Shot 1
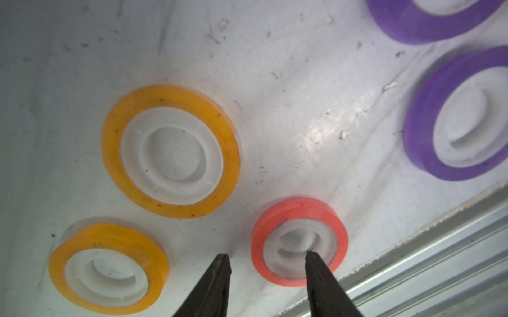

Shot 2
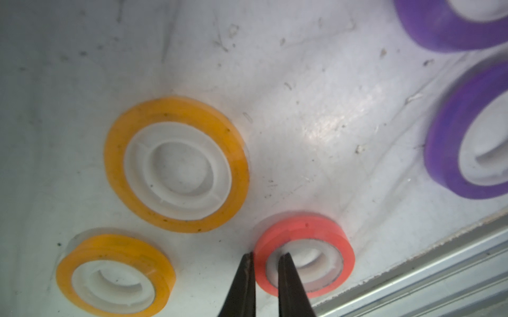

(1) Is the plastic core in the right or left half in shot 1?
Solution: Right.
